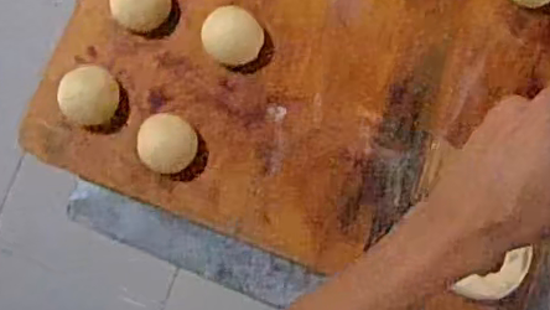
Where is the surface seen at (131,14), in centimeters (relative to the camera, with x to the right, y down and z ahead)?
(-11.5, -11.5, 59.1)

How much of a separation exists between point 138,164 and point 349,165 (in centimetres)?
17.2

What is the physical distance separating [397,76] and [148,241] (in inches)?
9.47

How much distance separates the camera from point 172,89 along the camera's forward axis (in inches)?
23.18

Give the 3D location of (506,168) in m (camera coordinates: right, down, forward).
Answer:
(0.129, 0.007, 0.388)

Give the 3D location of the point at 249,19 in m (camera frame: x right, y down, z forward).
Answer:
(-0.020, -0.109, 0.576)

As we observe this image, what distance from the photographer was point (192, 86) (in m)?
0.58

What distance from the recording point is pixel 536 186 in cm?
37.8

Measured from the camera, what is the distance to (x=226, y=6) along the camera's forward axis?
22.72 inches

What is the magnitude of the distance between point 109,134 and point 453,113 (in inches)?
11.00

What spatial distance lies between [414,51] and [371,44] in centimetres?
3.6

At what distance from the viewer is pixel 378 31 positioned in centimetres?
56.8

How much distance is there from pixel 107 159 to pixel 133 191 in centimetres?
3.4

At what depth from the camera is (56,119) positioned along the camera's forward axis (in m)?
0.60

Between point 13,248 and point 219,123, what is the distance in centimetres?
123.2

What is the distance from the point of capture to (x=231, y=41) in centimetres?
57.6

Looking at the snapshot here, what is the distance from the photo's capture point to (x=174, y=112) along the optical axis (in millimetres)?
588

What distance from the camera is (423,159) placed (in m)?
0.56
